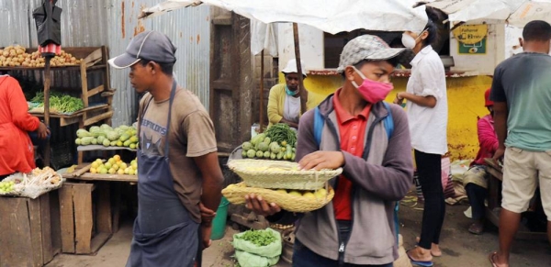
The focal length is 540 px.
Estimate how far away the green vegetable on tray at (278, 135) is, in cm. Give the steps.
Edge pixels: (264, 132), (296, 140)
Actual size ≈ 36.0 cm
Size in the image = sqrt((296 - 264)^2 + (140 - 132)^2) = 33 px
Depth = focal length * actual size / size in the image = 540 * 36.0 / 33 = 589.1 cm
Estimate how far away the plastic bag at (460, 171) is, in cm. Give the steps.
Edge pixels: (461, 159), (461, 182)
Actual size ≈ 30.4 cm
Size in the image = 182 - 159 = 23 px
Depth = focal length * actual size / size in the image = 540 * 30.4 / 23 = 713.7 cm
